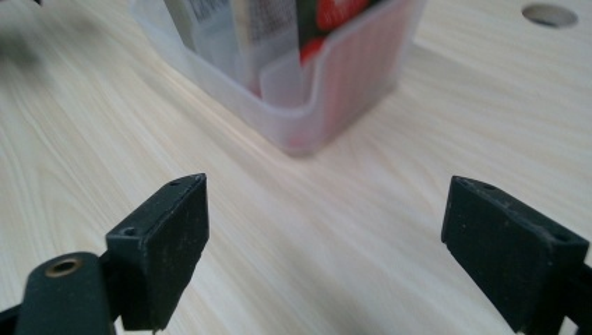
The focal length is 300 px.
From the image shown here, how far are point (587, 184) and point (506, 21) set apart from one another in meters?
0.198

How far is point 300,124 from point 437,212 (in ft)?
0.329

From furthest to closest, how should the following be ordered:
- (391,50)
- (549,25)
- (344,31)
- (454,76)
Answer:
(549,25) > (454,76) > (391,50) > (344,31)

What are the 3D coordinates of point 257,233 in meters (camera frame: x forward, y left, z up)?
(0.187, 0.023, -0.041)

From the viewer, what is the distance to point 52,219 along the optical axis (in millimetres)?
203

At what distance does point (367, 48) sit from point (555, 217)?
0.493 ft

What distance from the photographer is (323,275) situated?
169 mm

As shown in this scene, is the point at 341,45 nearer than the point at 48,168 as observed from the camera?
Yes

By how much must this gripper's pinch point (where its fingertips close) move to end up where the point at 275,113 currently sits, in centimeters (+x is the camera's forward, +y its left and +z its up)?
(6.5, 2.0, 3.8)

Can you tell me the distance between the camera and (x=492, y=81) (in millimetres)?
254

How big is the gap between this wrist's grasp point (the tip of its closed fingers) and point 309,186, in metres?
0.092

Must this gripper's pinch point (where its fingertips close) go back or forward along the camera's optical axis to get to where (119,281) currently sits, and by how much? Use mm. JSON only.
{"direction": "back", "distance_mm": 51}

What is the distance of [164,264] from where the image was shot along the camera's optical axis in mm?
67

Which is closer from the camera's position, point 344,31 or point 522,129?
point 344,31

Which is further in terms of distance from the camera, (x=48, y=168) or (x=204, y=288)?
(x=48, y=168)

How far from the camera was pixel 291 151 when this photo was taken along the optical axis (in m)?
0.218

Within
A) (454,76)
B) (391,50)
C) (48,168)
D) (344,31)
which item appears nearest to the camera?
(344,31)

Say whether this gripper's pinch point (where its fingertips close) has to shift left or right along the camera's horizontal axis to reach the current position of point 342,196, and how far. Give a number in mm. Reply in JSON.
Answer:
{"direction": "right", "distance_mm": 22}

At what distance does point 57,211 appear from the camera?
0.207 meters

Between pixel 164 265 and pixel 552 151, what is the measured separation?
25.2 cm

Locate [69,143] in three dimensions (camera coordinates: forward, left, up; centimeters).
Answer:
(24.5, 18.5, 2.0)

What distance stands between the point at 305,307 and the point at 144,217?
0.389ft

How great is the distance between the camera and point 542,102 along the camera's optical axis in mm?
236

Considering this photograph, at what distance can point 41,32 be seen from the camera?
0.356 m

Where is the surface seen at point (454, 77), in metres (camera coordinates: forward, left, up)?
(0.260, -0.137, 0.078)

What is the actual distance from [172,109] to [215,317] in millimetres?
175

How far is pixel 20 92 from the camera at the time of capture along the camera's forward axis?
0.290 metres
